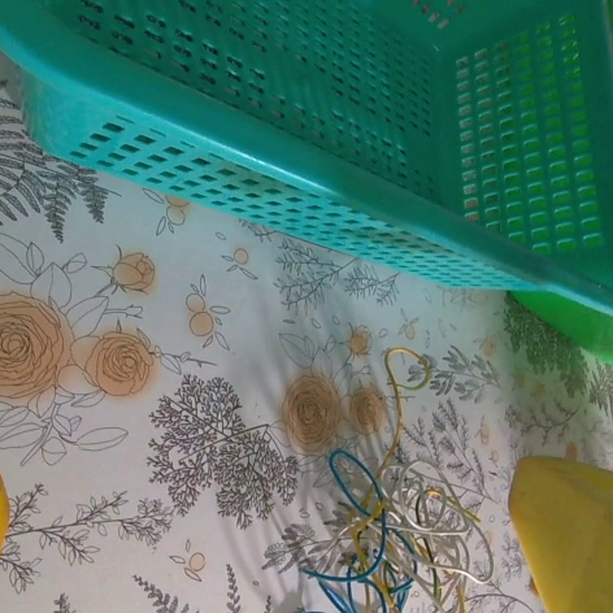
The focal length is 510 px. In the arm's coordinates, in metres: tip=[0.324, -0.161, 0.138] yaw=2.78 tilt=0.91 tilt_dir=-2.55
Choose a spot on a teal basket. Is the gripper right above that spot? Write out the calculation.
Teal basket: at (431, 133)
Spot straight below the gripper: (62, 461)
Gap right in the image ≈ 0.245 m
Gap up in the image ≈ 0.220 m
Image right, in the arm's axes = (cos(yaw), sin(yaw)) = (cos(2.78), sin(2.78)) = (-0.935, 0.354)
Image up, in the arm's axes = (-sin(yaw), cos(yaw)) = (-0.354, -0.935)
Move = gap right * image right + gap up * image up = 0.245 * (-0.935, 0.354) + 0.220 * (-0.354, -0.935) = (-0.307, -0.119) m
Goal = tip + move = (0.324, -0.161) + (-0.307, -0.119) = (0.017, -0.280) m
Length of the move = sqrt((-0.307)^2 + (-0.119)^2) = 0.329 m
Lined up (within 0.02 m)? 0.329 >= 0.02, so no
